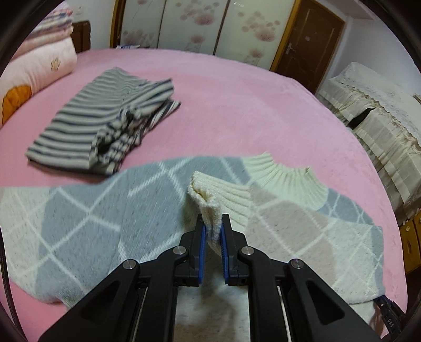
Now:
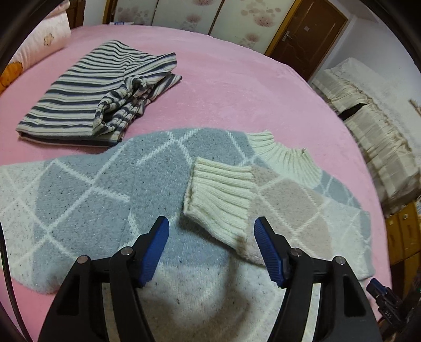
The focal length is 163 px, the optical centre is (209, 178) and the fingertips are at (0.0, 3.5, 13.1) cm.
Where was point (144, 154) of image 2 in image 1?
[135, 186]
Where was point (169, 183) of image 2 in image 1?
[158, 213]
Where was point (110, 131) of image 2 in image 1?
[105, 164]
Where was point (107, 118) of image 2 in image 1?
[104, 150]
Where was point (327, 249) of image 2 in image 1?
[331, 273]
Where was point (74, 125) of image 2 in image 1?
[75, 156]
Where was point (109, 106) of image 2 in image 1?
[104, 140]
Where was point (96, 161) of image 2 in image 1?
[93, 191]
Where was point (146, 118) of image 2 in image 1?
[142, 148]
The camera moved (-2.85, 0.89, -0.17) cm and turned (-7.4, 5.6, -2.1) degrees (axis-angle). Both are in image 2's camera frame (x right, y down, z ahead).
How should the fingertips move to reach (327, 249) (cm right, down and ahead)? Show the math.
Match in image 1: (331, 273)
Lens distortion: significant, but it mostly cancels in the depth
With the camera's turn undone = (331, 273) rotated by (7.4, -5.6, 2.1) degrees = (299, 245)
Disparity in x = 299 - 327 = -28 px
Pixels from centre = 299 - 209 = 90 px
Depth = (focal length · move right - pixels from centre · move ahead) / disparity = (163 · (-2.85) - 90 · (-0.17)) / (-28) = (-464.55 - (-15.3)) / (-28) = -449.25 / (-28) = 16.0 cm
Right of the camera ≈ 15.9 cm
Down from the camera ≈ 9.5 cm
Offset = (right, down, depth) - fingertips = (15.9, 9.5, 16.0) - (0.0, 3.5, 13.1) = (15.9, 6.0, 2.9) cm
Between the fingers? no
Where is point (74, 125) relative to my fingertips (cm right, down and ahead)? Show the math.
Match in image 1: (75, 156)
Lens distortion: too large to triangulate
Estimated depth ≈ 13.7 cm
Right of the camera ≈ -16.2 cm
Down from the camera ≈ -6.5 cm
Offset = (right, down, depth) - fingertips = (-16.2, -6.5, 13.7) - (0.0, 3.5, 13.1) = (-16.2, -10.0, 0.6) cm
Between the fingers? no
